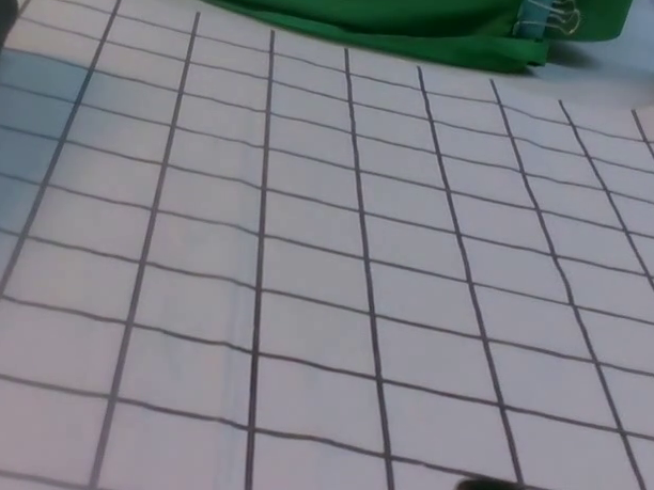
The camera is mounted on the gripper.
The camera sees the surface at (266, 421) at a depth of 31 cm.
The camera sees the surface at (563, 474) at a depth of 32 cm.
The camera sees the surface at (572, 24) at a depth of 63 cm.
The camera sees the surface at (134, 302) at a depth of 34 cm.
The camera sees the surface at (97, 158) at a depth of 41 cm.
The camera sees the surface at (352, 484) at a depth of 29 cm.
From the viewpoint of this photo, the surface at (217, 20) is 55 cm away.
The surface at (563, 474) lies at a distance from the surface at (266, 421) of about 10 cm.
